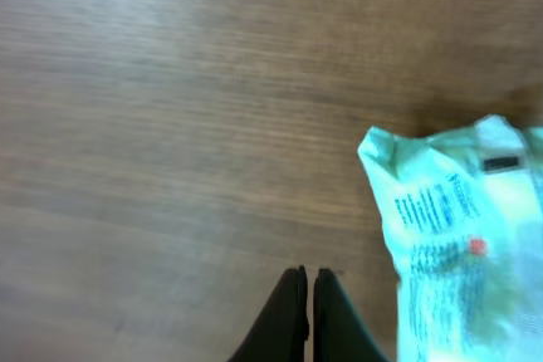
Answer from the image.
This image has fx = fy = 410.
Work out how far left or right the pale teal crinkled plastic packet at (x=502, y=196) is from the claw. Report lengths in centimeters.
5.4cm right

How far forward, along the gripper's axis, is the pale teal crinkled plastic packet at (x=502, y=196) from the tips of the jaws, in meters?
0.025m

